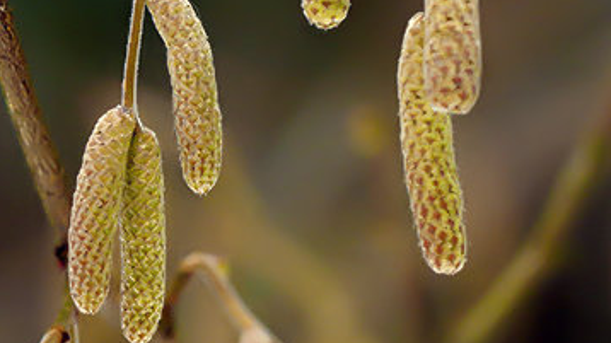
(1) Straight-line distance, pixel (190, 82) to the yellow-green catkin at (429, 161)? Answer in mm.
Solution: 26 mm
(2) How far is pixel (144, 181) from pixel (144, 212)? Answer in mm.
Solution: 3 mm
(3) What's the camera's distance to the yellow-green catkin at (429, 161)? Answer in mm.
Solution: 187 mm
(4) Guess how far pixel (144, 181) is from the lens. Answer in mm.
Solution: 196 mm
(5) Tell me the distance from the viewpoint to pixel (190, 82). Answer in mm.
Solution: 189 mm
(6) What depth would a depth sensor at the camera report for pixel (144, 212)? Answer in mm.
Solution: 197 mm
